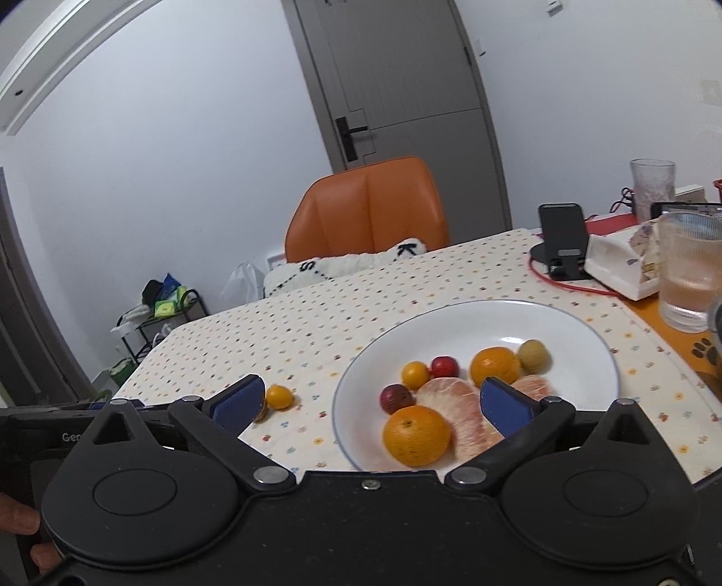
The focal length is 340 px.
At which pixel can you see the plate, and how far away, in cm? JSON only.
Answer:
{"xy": [564, 315], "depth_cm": 24.9}

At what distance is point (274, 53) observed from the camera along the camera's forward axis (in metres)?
1.374

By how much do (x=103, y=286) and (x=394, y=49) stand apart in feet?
7.840

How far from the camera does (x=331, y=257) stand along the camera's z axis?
34.11 inches

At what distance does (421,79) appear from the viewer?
1459 mm

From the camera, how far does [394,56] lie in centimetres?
140.1

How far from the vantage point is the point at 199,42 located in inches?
50.82

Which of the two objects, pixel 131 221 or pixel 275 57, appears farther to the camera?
pixel 131 221

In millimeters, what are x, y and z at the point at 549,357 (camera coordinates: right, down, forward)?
(146, 48, 246)

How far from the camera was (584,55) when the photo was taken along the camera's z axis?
0.652 meters

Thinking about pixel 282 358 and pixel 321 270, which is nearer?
pixel 282 358

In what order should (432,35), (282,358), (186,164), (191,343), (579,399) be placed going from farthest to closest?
(186,164) → (432,35) → (191,343) → (282,358) → (579,399)

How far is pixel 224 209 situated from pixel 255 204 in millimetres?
189

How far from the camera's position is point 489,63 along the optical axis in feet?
4.172

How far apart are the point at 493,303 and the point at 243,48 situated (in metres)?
1.881

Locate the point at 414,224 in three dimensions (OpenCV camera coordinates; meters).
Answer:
(0.103, -0.175, 0.780)

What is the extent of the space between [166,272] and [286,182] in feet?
3.138

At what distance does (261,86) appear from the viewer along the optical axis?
144.8 cm
